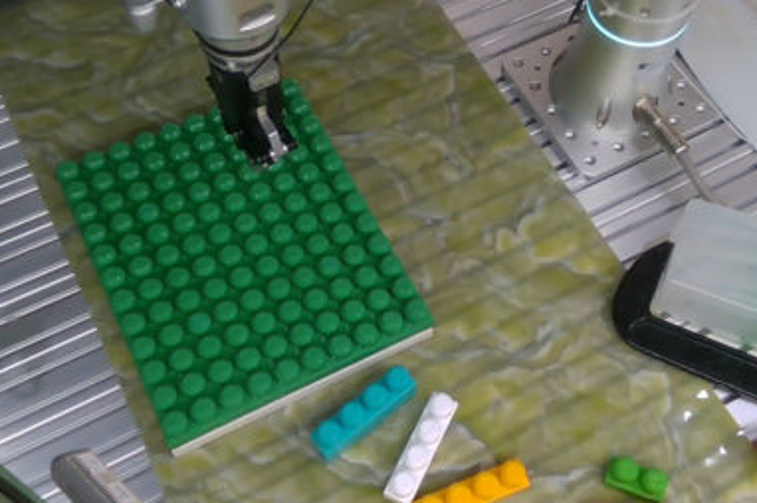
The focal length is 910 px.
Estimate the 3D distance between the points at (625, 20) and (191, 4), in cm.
54.5
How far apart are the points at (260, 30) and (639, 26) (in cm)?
50.3
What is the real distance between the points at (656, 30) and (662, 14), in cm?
2.6
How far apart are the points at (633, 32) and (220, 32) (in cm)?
53.5
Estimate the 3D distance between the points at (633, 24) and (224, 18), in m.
0.531
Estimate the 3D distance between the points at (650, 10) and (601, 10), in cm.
6.4
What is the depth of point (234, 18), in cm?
71.9
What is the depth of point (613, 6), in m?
1.051
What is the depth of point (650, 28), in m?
1.057
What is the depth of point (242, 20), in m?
0.723
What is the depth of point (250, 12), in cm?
71.8
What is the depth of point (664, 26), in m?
1.058
